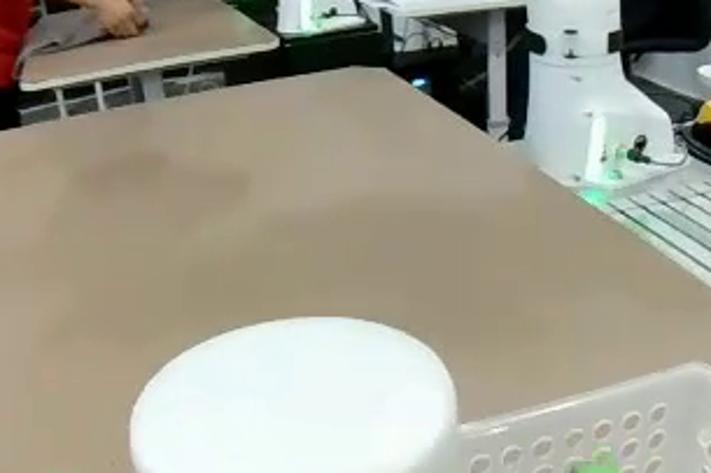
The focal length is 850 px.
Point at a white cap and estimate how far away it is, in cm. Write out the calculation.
Position in the image: (292, 441)
Edge pixels: (131, 448), (455, 448)
Apparent size = 455 − 131 = 324 px
True size ≈ 4.5 cm
Depth = focal length × true size ÷ apparent size = 850 × 4.5 ÷ 324 = 11.8 cm
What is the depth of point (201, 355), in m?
0.133
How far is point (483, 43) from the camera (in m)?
2.273
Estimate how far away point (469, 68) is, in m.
2.429
